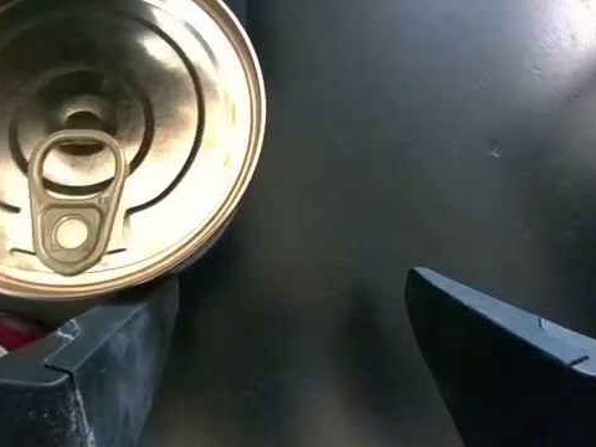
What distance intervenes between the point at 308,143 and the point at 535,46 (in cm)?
9.9

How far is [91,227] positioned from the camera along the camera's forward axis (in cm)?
8.4

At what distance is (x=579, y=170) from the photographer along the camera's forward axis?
0.152 m

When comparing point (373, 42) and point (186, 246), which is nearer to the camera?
point (186, 246)

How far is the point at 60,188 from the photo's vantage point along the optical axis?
0.285ft

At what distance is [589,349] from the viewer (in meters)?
0.068

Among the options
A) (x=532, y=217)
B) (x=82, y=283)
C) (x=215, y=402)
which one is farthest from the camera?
(x=532, y=217)

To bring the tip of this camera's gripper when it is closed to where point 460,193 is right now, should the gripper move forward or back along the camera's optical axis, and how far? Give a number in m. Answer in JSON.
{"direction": "forward", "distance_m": 0.034}

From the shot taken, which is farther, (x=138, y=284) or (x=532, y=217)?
(x=532, y=217)

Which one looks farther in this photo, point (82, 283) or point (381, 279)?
point (381, 279)

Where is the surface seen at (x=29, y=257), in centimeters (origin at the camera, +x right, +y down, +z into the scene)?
(-5.8, 0.7, 8.2)

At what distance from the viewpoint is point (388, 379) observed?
0.413 ft

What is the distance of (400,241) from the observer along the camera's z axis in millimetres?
136

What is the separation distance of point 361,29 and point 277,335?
0.115 m

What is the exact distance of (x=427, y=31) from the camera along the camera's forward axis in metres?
0.157

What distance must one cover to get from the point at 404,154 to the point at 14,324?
5.20 inches

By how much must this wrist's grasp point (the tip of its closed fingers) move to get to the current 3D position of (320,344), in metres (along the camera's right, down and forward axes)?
(0.006, 0.019, 0.016)

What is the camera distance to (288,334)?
125mm

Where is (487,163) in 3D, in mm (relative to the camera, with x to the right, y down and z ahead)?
(66, -21, 147)

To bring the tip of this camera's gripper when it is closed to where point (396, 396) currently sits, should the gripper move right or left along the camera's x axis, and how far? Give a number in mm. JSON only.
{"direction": "right", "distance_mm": 29}

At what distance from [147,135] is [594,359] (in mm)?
96

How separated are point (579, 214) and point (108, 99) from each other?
0.511 ft

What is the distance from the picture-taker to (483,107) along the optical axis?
152 mm

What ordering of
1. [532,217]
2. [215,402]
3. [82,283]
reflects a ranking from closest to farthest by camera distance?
1. [82,283]
2. [215,402]
3. [532,217]

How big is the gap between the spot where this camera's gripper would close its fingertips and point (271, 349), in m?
0.026

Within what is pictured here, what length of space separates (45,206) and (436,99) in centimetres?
13.1

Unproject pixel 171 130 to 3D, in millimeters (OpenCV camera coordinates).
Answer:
(-30, -22, 95)
